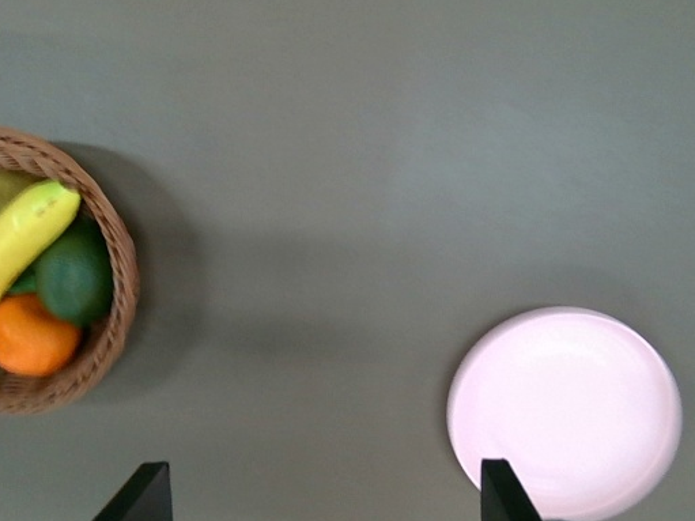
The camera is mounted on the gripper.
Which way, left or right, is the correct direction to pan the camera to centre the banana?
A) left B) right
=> A) left
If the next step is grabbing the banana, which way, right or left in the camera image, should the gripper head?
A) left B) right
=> A) left
